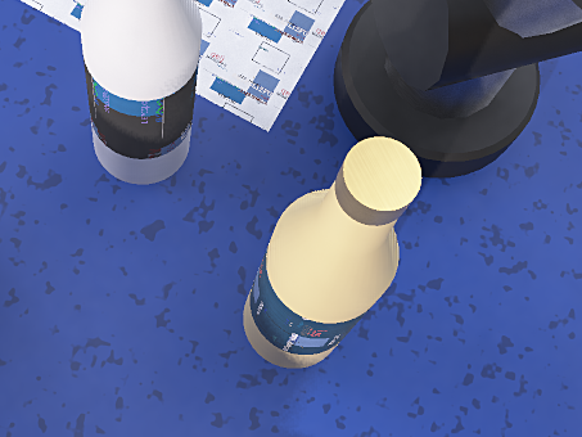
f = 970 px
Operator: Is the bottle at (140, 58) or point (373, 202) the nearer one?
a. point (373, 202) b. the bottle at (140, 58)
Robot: a
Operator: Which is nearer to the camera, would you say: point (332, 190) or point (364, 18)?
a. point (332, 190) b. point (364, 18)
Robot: a
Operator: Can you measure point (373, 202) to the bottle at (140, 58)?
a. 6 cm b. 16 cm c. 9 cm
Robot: b
